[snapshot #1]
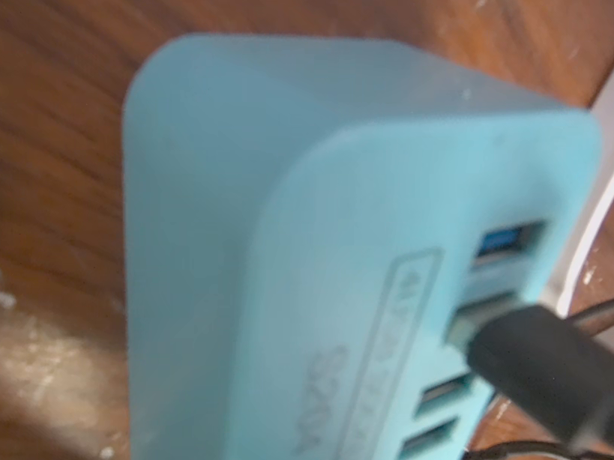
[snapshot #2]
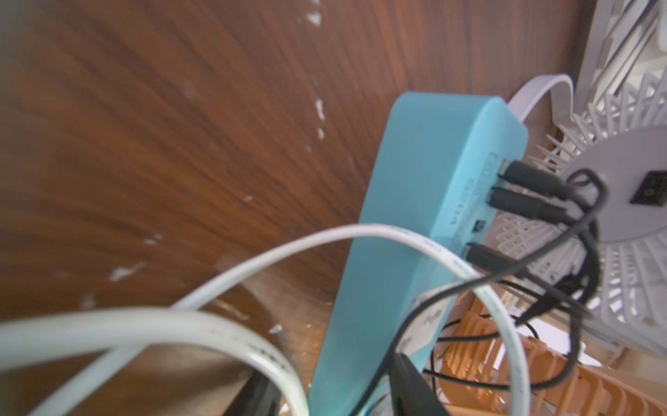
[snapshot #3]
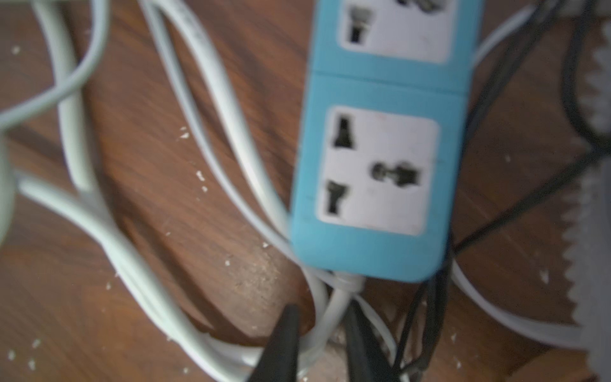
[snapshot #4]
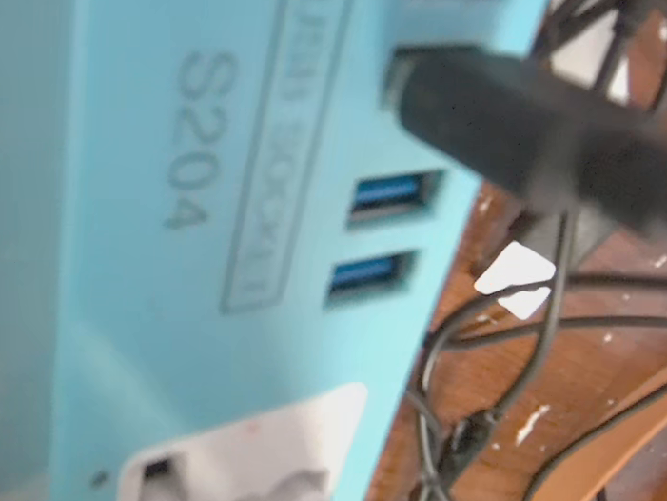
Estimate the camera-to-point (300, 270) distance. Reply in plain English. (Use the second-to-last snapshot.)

The estimated depth of point (300, 270) from the camera is 10.1 cm.

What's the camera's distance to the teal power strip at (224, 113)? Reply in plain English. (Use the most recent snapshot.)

Along the camera's viewing axis, the teal power strip at (224, 113) is 5.6 cm out.

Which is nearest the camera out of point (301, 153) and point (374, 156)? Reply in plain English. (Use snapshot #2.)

For point (301, 153) versus point (374, 156), closer to the camera is point (301, 153).

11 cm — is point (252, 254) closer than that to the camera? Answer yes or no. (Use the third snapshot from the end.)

Yes.

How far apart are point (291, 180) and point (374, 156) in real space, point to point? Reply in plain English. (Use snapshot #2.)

Measured in 3D, the distance from point (291, 180) to point (374, 156) is 3.6 cm.

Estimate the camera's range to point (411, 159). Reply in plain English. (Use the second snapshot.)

The camera is separated from point (411, 159) by 8.5 cm.

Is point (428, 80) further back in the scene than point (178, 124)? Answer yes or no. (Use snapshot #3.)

No.

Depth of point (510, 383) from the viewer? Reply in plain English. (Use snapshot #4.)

The estimated depth of point (510, 383) from the camera is 21.6 cm.

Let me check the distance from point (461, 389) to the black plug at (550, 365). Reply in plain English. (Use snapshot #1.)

From point (461, 389) to the black plug at (550, 365) it is 1.8 cm.

